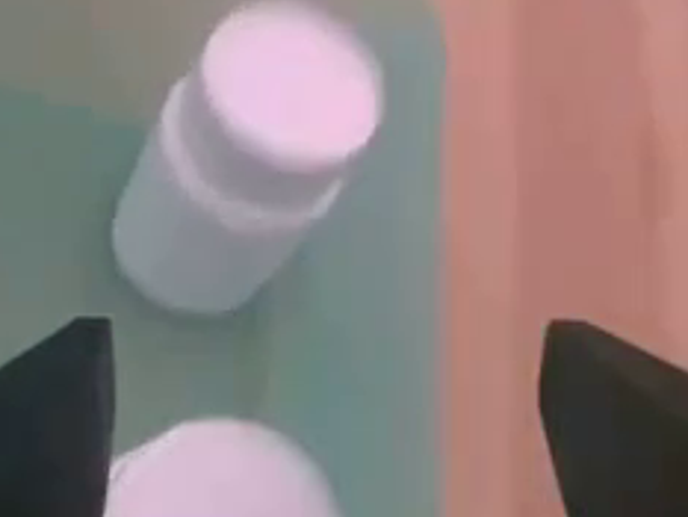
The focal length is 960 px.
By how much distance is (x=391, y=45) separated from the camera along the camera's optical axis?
0.29m

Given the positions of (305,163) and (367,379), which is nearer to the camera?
(305,163)

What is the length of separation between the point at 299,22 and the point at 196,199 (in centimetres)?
4.0

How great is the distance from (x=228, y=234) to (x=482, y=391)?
0.09 meters

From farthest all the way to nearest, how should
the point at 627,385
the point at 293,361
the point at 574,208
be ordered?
the point at 574,208
the point at 293,361
the point at 627,385

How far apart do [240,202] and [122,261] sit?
0.05 metres

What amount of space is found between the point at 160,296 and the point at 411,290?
71mm

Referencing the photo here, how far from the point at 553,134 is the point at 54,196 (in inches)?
6.25

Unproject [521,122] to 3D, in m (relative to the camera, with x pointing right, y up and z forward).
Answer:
(0.053, 0.042, 0.302)

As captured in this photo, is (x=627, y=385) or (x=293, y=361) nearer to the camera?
(x=627, y=385)

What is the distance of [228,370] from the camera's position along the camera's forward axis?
22.5 cm

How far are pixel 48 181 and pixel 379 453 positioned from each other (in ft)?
0.34

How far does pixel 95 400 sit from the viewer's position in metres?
0.10

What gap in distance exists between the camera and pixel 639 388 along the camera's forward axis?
8.9 centimetres

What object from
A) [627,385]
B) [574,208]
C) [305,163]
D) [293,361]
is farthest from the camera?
[574,208]

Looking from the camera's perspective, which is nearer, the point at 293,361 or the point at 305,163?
the point at 305,163

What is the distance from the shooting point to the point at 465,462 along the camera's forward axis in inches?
9.53

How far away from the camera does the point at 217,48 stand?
17.6 centimetres

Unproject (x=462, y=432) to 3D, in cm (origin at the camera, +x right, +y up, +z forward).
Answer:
(2.9, -4.4, 24.5)

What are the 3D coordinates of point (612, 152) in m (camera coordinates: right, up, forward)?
(0.084, 0.034, 0.313)

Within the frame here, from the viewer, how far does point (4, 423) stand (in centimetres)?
7.6

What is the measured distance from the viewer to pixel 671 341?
28.7 cm

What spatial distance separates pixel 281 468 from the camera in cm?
14.7
